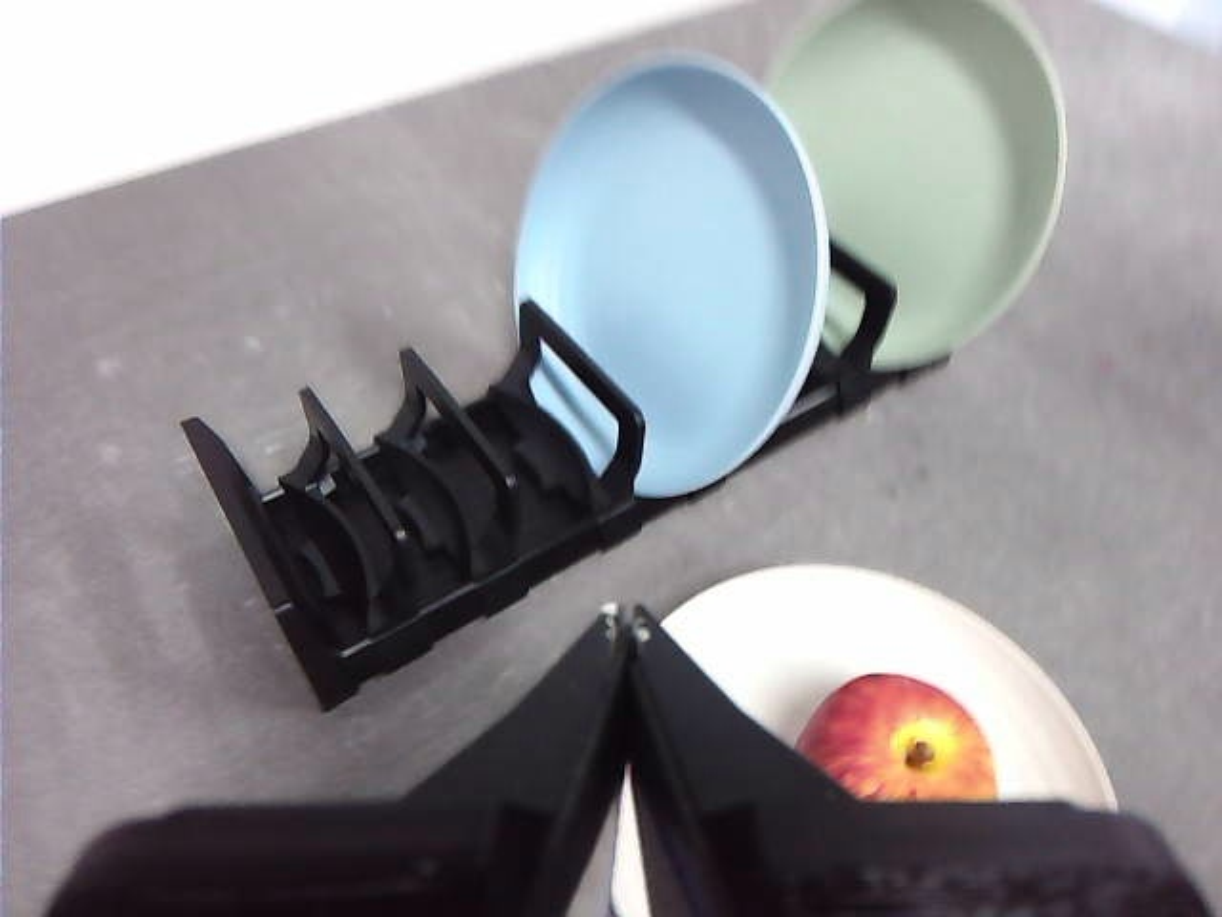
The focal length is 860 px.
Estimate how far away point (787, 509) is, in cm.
45.9
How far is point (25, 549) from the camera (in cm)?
43.4
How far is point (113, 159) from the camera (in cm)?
63.8
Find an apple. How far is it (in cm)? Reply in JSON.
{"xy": [888, 736], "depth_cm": 31.0}
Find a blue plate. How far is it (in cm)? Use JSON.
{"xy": [673, 239], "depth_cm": 43.0}
